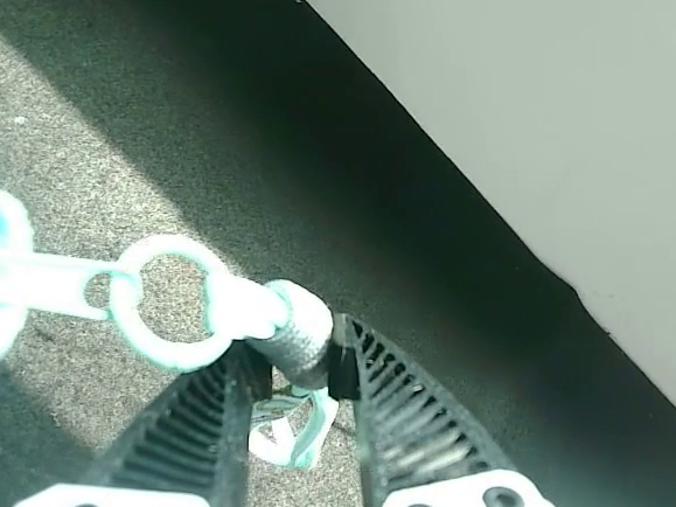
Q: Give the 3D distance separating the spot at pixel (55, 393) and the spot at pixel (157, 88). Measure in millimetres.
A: Around 150 millimetres.
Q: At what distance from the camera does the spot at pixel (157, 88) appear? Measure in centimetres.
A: About 26.7 centimetres from the camera.
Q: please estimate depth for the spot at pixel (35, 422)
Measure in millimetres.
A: About 213 millimetres.
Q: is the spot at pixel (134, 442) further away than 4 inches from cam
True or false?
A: False
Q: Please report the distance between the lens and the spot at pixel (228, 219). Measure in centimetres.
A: That's 26.6 centimetres.
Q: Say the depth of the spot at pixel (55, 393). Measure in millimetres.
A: It's 218 millimetres away.
